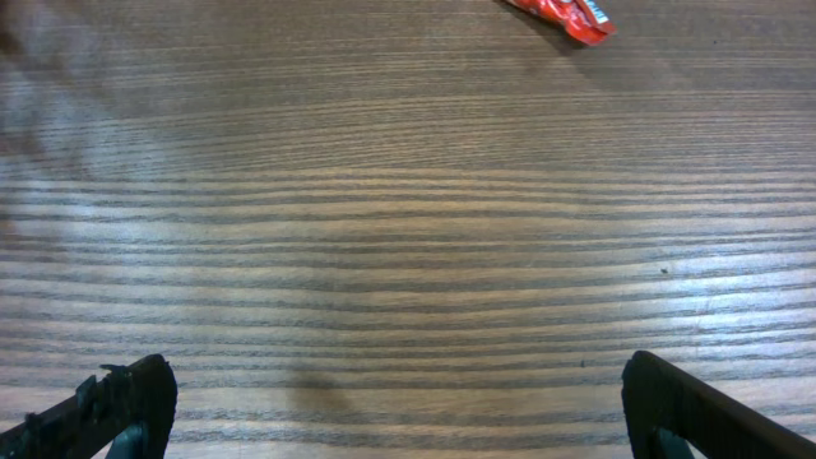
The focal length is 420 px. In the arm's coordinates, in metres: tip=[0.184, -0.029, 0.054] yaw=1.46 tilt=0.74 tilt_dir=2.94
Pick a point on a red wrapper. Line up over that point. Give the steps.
Red wrapper: pixel (579, 23)
Spot straight below the gripper: (391, 365)
Error right in the picture ~ 0.090 m
Error up in the picture ~ 0.163 m
Picture right, in the arm's axes = (cos(yaw), sin(yaw)) = (cos(1.46), sin(1.46)) = (0.111, 0.994)
Picture up, in the arm's axes = (-sin(yaw), cos(yaw)) = (-0.994, 0.111)
Move = error right * picture right + error up * picture up = 0.090 * (0.111, 0.994) + 0.163 * (-0.994, 0.111) = (-0.152, 0.108) m
New position = tip + move = (0.184, -0.029) + (-0.152, 0.108) = (0.032, 0.079) m
Length of the move = sqrt((-0.152)**2 + 0.108**2) = 0.186 m
Lined up before moving (within 0.02 m)? 0.186 >= 0.02, so no
